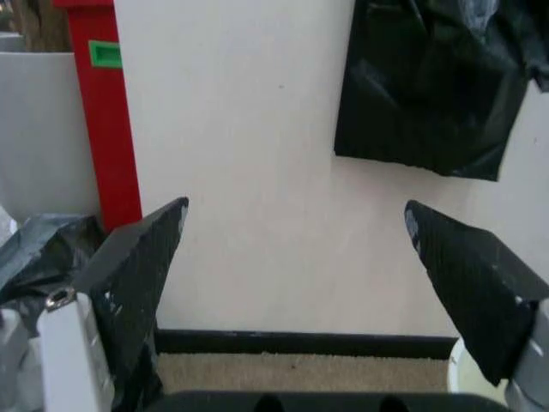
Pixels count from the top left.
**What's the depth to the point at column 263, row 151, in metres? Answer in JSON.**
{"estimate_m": 0.529}

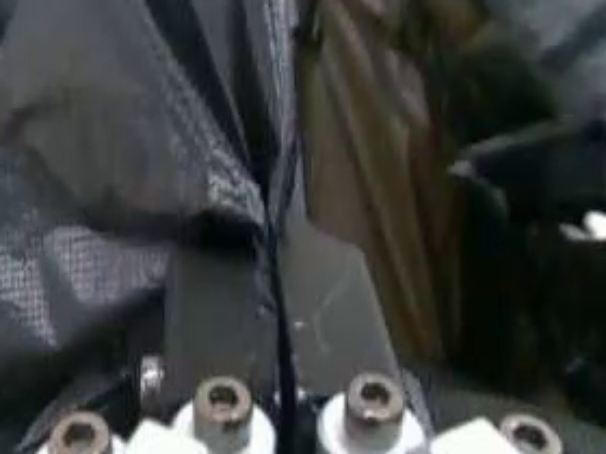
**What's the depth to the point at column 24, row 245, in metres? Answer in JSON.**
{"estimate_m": 0.117}

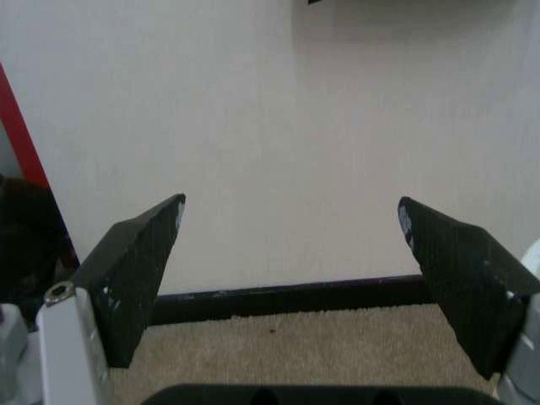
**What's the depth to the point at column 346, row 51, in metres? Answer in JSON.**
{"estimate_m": 0.355}

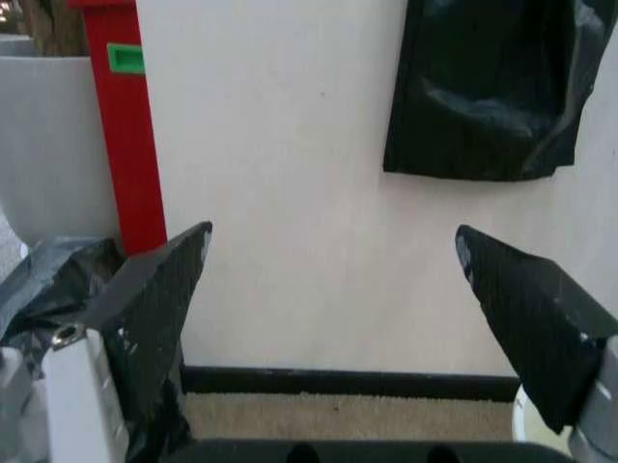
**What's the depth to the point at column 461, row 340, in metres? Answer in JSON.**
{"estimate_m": 0.663}

